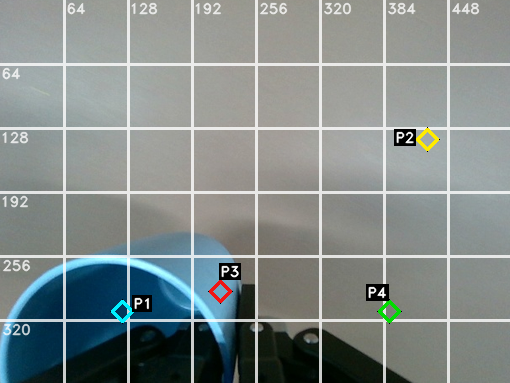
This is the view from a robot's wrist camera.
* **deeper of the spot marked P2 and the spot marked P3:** The spot marked P2
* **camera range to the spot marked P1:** 17.2 cm
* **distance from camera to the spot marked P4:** 29.6 cm
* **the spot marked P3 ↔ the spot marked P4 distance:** 23.0 cm
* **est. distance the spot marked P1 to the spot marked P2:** 26.4 cm
